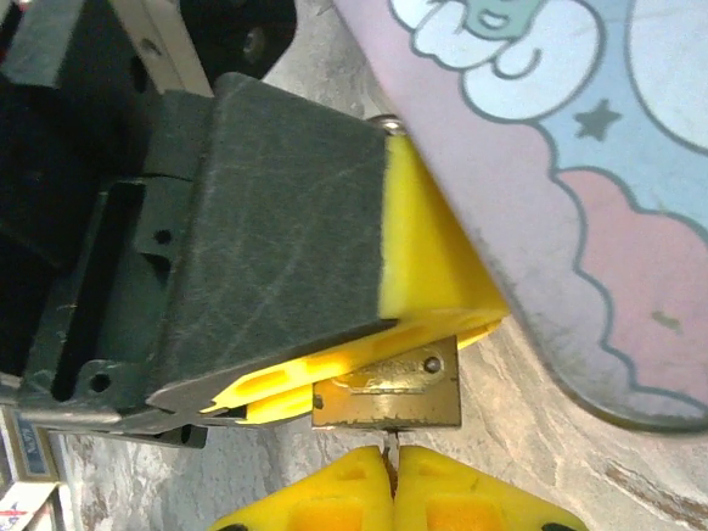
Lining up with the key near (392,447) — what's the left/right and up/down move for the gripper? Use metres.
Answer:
Left by 0.001 m / up by 0.007 m
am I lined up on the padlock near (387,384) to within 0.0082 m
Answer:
No
